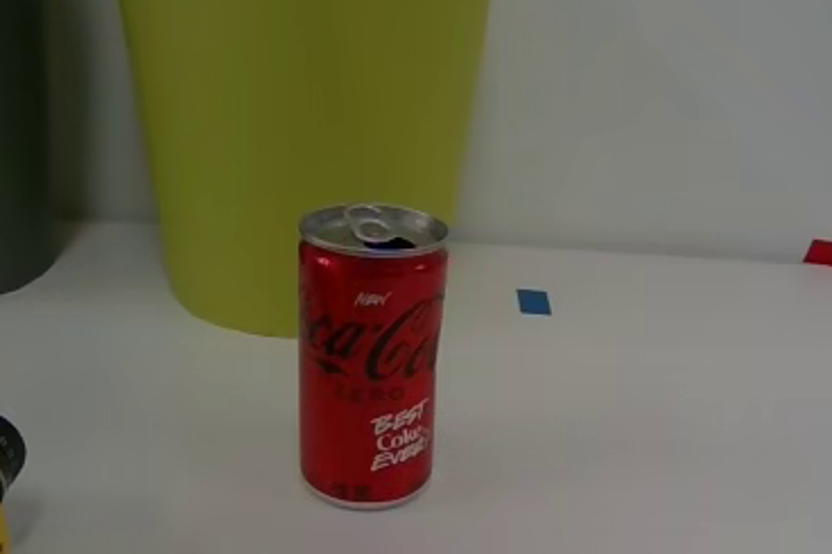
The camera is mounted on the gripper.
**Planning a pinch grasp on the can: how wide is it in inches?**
1.9in

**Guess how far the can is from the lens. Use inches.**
12.0in

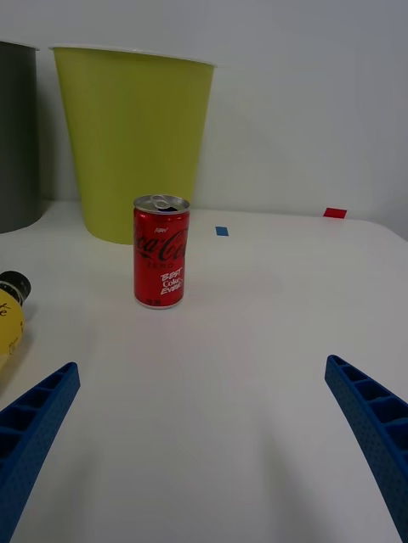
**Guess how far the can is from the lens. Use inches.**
11.9in

